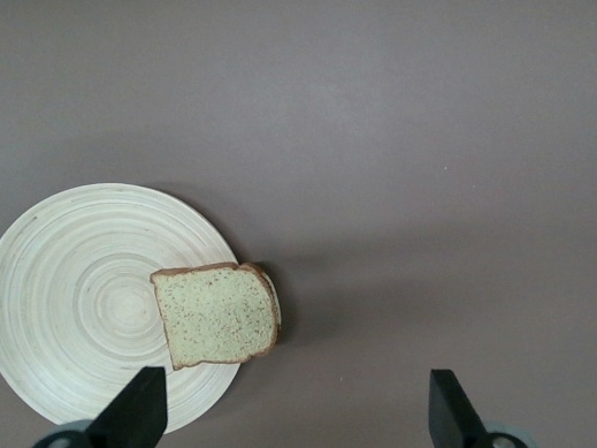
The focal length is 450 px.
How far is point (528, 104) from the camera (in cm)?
50.2
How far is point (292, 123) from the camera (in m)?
0.509
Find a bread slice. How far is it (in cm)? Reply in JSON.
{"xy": [221, 316], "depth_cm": 48.2}
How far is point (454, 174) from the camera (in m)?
0.512
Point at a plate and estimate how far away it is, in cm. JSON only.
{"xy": [69, 312], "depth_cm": 52.4}
